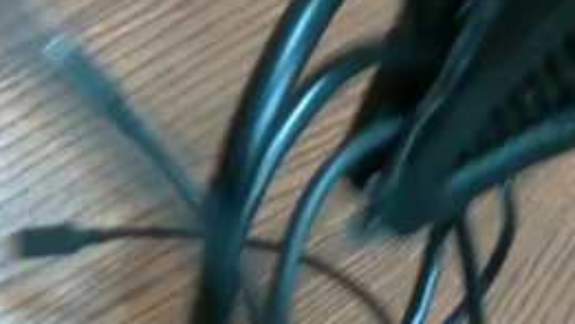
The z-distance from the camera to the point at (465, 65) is 129 millimetres.
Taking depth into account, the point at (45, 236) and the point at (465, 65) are 250 millimetres apart.
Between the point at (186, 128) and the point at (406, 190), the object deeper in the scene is the point at (186, 128).
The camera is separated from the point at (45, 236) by 329 millimetres.
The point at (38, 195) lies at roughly 336 millimetres from the camera.
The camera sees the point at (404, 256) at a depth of 413 millimetres.
